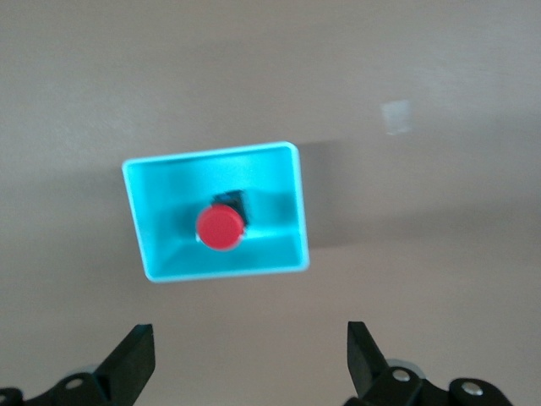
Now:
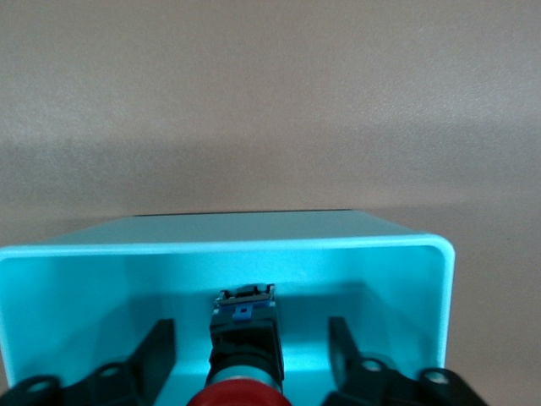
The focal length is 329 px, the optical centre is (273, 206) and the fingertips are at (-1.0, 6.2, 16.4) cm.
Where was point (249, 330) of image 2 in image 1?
[227, 201]
